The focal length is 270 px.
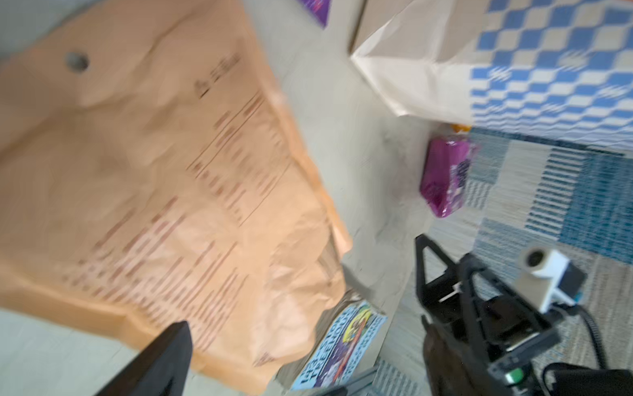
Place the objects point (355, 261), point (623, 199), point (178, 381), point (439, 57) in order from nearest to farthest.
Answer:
1. point (178, 381)
2. point (439, 57)
3. point (355, 261)
4. point (623, 199)

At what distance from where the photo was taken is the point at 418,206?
0.585 m

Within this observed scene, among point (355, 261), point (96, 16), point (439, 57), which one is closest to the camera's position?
point (96, 16)

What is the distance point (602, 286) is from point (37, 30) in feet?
2.836

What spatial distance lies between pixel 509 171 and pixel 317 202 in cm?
70.7

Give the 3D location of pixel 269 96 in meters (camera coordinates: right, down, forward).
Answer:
(-0.032, -0.064, 0.177)

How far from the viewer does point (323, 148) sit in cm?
26.4

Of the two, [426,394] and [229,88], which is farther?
[426,394]

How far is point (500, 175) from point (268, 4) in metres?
0.761

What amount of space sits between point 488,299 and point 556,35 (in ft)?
0.698

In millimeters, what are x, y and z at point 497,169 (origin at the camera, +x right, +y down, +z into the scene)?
(478, -74, 737)

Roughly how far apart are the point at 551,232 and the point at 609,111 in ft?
1.915

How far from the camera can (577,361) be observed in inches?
22.18

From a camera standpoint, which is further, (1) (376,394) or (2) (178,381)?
(1) (376,394)

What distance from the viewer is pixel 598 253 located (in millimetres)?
597

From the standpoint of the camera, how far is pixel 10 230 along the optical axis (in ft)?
0.326

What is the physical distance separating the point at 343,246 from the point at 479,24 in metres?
0.199

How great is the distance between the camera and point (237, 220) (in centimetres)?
16.9

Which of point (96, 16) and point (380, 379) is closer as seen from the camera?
point (96, 16)

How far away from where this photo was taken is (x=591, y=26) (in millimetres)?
155

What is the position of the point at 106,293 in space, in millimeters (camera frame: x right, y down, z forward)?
(-100, 42, 126)

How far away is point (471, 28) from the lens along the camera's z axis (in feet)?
0.629

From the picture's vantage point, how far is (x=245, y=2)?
158mm
